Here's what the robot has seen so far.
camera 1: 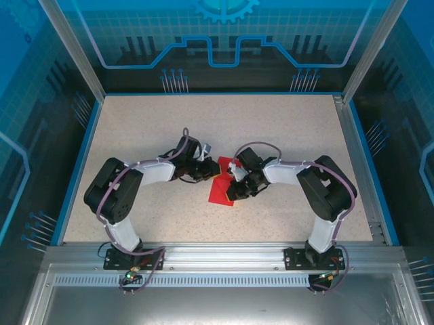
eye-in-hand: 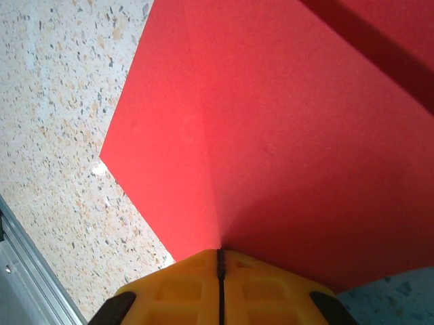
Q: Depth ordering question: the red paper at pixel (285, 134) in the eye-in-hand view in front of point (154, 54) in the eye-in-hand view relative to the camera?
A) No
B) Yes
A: B)
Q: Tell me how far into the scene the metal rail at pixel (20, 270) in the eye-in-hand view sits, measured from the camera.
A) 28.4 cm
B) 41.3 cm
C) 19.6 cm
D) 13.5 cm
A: A)
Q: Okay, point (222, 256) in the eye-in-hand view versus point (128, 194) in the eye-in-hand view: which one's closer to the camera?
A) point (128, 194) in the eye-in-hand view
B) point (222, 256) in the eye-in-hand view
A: B)
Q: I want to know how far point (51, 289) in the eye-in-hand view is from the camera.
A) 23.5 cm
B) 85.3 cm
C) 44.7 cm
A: A)
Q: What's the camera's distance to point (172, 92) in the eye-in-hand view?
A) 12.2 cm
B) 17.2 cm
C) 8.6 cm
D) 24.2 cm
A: C)
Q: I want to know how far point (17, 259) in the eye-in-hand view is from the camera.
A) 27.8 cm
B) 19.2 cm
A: A)
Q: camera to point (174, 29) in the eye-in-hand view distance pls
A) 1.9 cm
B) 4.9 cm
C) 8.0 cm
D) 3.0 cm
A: C)
